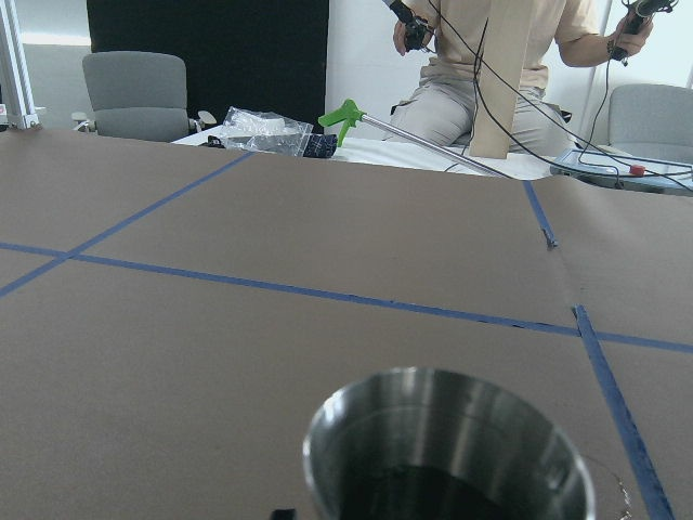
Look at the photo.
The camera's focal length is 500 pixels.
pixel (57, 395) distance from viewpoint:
26.4 cm.
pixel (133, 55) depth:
222.3 cm.
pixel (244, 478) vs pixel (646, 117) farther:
Pixel (646, 117).
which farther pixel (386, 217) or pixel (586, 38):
Pixel (586, 38).
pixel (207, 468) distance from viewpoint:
22.6 cm.
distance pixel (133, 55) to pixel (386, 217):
213.6 cm.
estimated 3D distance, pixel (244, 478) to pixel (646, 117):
252.3 cm.
